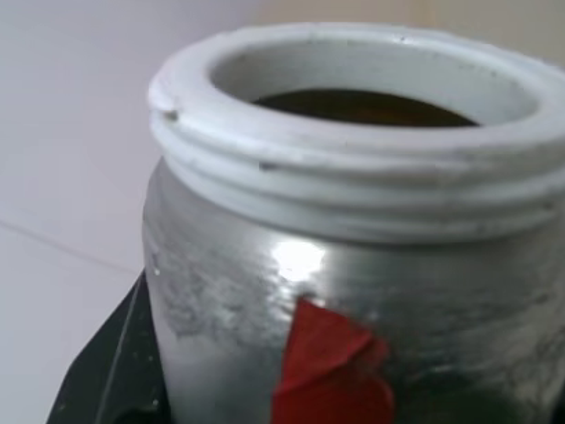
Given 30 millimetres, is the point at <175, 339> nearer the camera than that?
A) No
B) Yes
A

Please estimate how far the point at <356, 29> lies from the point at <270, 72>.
12 millimetres

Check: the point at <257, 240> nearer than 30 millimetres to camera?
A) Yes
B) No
B

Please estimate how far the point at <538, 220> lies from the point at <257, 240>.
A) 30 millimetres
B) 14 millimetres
A

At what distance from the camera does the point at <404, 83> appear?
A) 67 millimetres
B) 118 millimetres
A

